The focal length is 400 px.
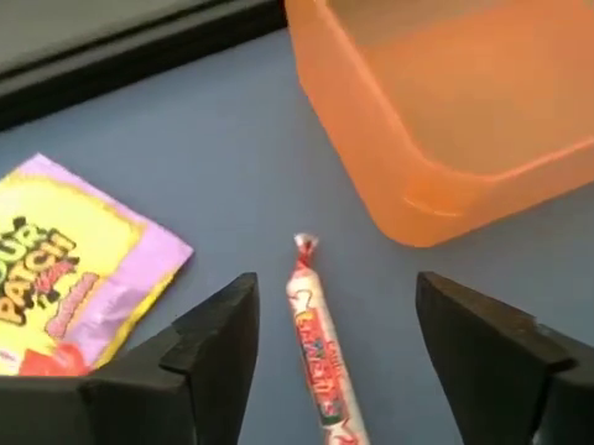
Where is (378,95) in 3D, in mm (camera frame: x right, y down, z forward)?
(22, -34, 107)

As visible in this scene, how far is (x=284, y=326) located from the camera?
0.142 meters

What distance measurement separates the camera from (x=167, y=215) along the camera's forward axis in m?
0.162

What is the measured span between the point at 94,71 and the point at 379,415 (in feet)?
0.595

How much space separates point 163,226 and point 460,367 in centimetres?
12.0

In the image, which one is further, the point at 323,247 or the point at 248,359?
the point at 323,247

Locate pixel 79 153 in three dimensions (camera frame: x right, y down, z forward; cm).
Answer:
(-9.3, -2.9, 17.1)

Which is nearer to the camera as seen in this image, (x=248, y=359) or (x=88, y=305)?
(x=248, y=359)

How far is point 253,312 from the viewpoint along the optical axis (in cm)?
9.4

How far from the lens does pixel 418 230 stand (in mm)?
134

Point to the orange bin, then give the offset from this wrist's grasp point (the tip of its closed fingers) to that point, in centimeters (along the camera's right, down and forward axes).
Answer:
(494, 113), offset (7.8, -6.9, 7.0)

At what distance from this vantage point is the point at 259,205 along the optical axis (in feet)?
0.538

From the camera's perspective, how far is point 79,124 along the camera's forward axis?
0.585 feet

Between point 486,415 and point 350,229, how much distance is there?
0.093 metres

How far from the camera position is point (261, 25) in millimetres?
202

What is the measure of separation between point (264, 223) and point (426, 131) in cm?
8.1

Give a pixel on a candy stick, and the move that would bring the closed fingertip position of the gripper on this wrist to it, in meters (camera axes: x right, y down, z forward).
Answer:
[319, 340], offset (-0.003, 0.019, 0.022)

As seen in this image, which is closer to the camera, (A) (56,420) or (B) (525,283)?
(A) (56,420)

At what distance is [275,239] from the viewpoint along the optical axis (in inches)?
6.20
